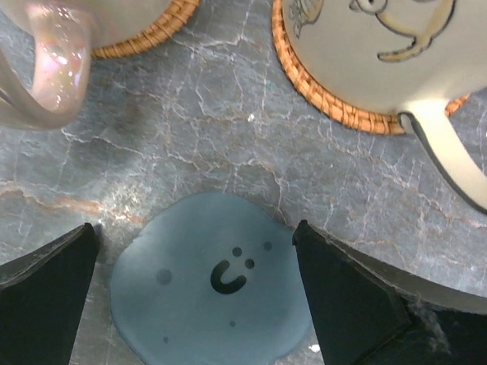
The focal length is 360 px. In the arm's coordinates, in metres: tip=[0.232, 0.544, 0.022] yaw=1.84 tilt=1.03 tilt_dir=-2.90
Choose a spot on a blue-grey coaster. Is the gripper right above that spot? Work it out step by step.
Blue-grey coaster: at (211, 311)
Going straight down, the gripper lands at: (194, 232)
Offset right in the image ~ 0.008 m
Offset up in the image ~ -0.034 m
Image right, in the arm's axes = (cos(yaw), sin(yaw)) = (cos(1.84), sin(1.84)) = (-0.266, 0.964)
Image up, in the arm's axes = (-sin(yaw), cos(yaw)) = (-0.964, -0.266)
Move = offset right * image right + offset up * image up = 0.008 * (-0.266, 0.964) + (-0.034) * (-0.964, -0.266) = (0.031, 0.017) m
Goal = tip + move = (0.232, 0.544) + (0.031, 0.017) = (0.263, 0.561) m
Length of the move = sqrt(0.031**2 + 0.017**2) = 0.035 m
Lined up (within 0.02 m)? 0.035 >= 0.02, so no
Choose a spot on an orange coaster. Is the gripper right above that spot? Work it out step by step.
Orange coaster: at (373, 122)
Going straight down, the gripper lands at: (194, 232)
Offset right in the image ~ 0.081 m
Offset up in the image ~ 0.050 m
Image right, in the arm's axes = (cos(yaw), sin(yaw)) = (cos(1.84), sin(1.84)) = (-0.266, 0.964)
Image up, in the arm's axes = (-sin(yaw), cos(yaw)) = (-0.964, -0.266)
Move = offset right * image right + offset up * image up = 0.081 * (-0.266, 0.964) + 0.050 * (-0.964, -0.266) = (-0.070, 0.065) m
Goal = tip + move = (0.232, 0.544) + (-0.070, 0.065) = (0.162, 0.609) m
Length of the move = sqrt((-0.070)**2 + 0.065**2) = 0.096 m
Lined up (within 0.02 m)? 0.096 >= 0.02, so no
